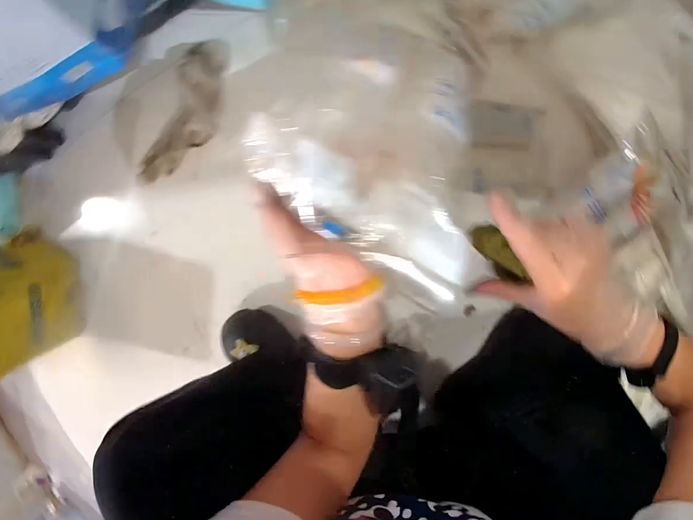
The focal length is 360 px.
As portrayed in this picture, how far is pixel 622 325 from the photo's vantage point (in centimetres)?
21.6

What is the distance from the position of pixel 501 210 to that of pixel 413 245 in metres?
0.06

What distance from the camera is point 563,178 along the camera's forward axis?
44.4 centimetres

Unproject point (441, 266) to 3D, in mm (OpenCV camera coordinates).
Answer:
(63, 5, 233)

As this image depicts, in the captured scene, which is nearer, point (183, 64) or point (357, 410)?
point (357, 410)

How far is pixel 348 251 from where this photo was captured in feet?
0.74

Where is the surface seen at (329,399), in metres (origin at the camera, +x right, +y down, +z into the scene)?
(-0.015, 0.119, 0.289)

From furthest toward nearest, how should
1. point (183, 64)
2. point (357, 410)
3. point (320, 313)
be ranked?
1. point (183, 64)
2. point (357, 410)
3. point (320, 313)

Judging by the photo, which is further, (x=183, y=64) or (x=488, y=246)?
(x=183, y=64)

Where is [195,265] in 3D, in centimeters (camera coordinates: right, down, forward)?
(-26.9, 1.3, 60.3)

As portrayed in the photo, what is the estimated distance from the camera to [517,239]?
206 millimetres

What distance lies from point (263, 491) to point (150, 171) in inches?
21.98

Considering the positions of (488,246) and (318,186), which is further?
(488,246)

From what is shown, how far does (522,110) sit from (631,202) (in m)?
0.22

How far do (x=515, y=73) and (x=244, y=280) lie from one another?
1.849ft

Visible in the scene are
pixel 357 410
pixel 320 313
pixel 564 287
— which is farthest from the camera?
pixel 357 410

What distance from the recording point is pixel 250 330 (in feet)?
1.77

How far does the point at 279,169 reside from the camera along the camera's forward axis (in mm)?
231

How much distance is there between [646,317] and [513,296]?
12.8cm

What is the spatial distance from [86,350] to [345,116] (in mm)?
793

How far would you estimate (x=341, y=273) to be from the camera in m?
0.23

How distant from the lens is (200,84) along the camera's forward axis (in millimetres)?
535

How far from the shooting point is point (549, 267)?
8.02 inches
